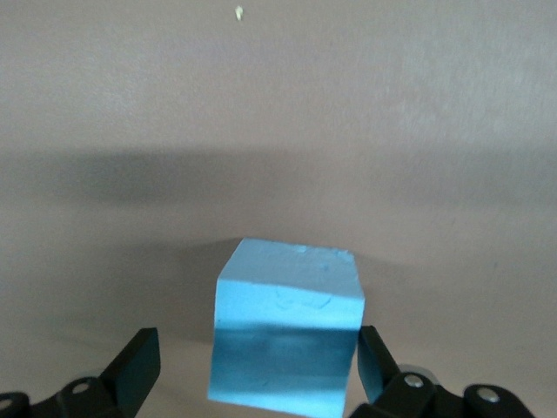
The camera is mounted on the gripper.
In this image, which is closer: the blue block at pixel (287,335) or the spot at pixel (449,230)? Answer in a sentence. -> In the comparison between the blue block at pixel (287,335) and the spot at pixel (449,230), the closer to the camera is the blue block at pixel (287,335).
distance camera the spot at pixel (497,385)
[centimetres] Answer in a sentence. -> The distance between the lens and the spot at pixel (497,385) is 19.9 cm.
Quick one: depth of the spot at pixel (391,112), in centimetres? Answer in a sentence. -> Seen from the camera, the spot at pixel (391,112) lies at a depth of 17.1 cm.
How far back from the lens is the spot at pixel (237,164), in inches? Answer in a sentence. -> In this image, the depth of the spot at pixel (237,164) is roughly 7.3 in.
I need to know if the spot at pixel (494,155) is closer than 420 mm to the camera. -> Yep
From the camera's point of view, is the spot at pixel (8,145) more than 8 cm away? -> Yep
